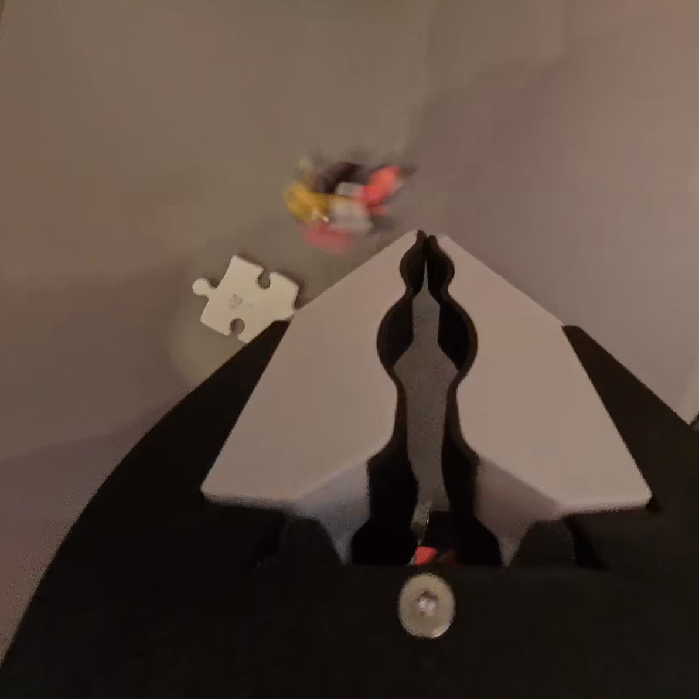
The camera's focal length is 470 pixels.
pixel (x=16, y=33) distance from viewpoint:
0.183 m.
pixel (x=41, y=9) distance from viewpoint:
0.180 m.
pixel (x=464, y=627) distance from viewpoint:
0.052 m.
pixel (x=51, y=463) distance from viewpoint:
0.210 m.
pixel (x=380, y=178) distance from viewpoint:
0.153 m.
